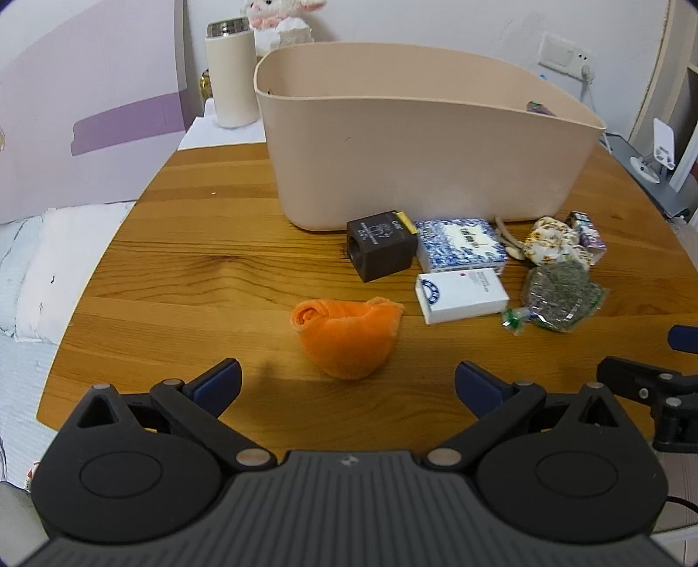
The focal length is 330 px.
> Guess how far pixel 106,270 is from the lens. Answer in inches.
9.2
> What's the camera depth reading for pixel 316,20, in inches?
19.9
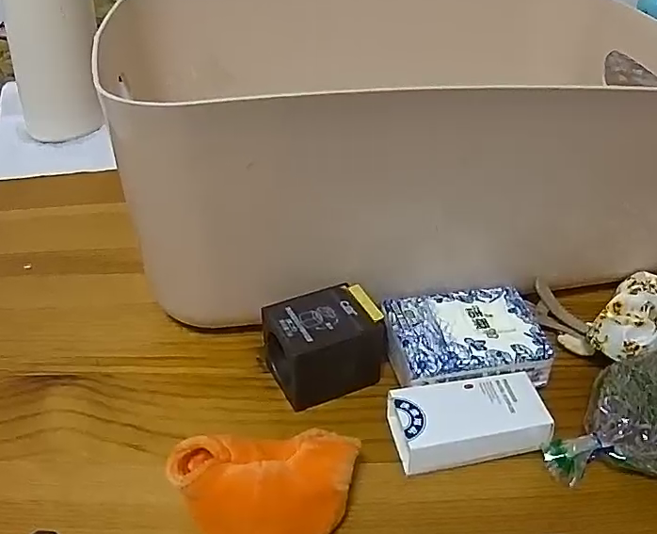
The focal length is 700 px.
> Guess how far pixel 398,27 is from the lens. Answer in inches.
17.2
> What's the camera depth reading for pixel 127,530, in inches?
9.2
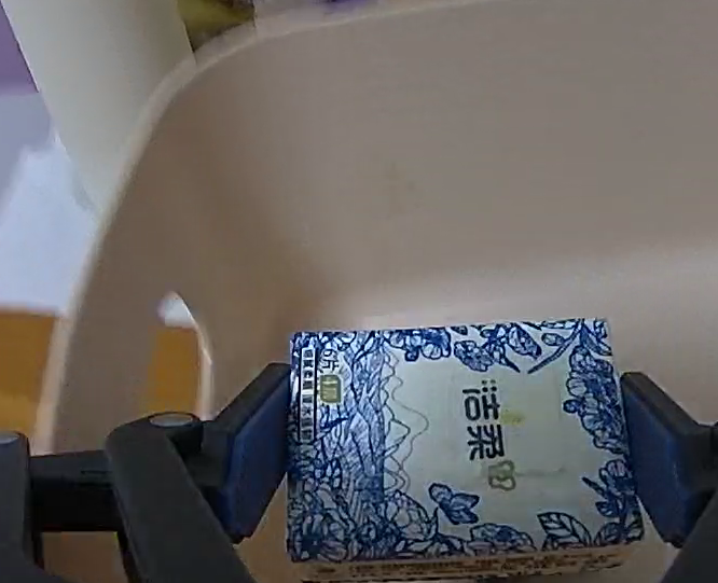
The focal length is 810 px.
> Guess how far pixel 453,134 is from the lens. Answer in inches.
9.1
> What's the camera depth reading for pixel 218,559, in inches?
3.0
